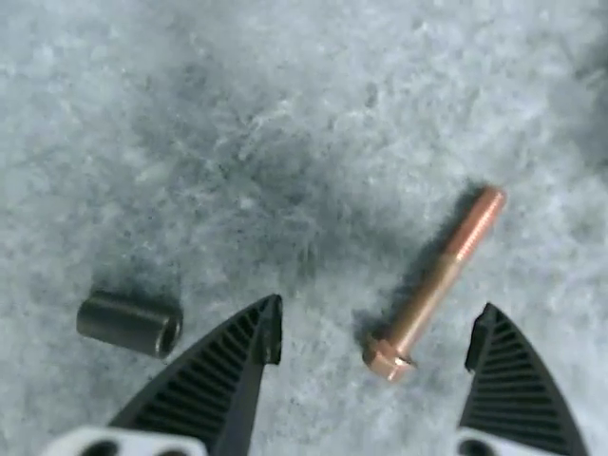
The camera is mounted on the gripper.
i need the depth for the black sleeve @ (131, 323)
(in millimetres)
around 153 mm
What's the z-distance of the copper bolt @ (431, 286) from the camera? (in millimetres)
around 146 mm
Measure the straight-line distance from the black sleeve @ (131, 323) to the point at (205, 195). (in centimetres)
around 5 cm
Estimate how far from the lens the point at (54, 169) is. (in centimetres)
around 18 cm
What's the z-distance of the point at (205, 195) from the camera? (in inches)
around 7 in
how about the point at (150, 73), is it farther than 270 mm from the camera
no
